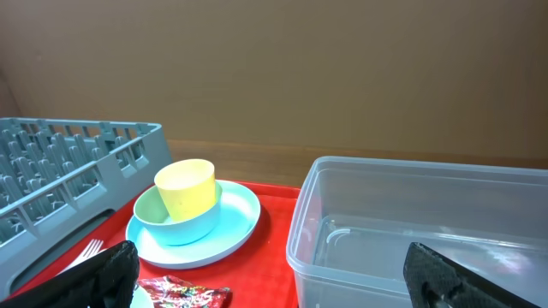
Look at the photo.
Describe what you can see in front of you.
A yellow cup sits in a bowl on a light blue plate over a red surface, with a fork and a shiny red wrapper nearby, a blue-grey dish rack on the left and a clear plastic bin on the right.
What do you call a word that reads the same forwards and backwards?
It is called a palindrome.
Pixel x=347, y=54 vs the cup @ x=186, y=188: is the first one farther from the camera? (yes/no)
yes
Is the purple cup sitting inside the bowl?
The cup is yellow, not purple.
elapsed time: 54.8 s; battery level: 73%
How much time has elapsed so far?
54.8 seconds have elapsed.
